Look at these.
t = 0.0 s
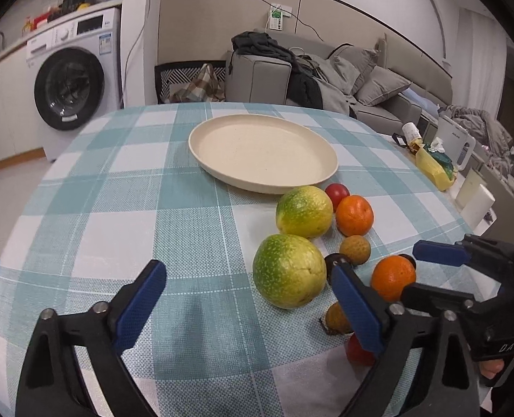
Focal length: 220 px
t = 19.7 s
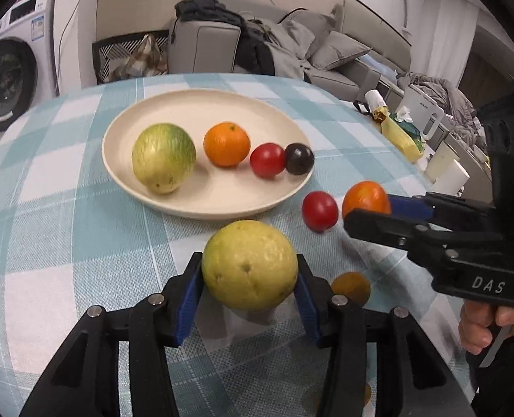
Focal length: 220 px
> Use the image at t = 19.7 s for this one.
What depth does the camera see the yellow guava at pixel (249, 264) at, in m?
Depth: 0.089 metres.
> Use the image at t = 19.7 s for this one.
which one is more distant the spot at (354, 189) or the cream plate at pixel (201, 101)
The cream plate at pixel (201, 101) lies farther out.
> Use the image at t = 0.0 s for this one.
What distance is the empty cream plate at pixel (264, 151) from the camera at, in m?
Roughly 0.297 metres.
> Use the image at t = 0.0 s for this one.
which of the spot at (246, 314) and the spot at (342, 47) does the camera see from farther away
The spot at (342, 47) sits farther back.
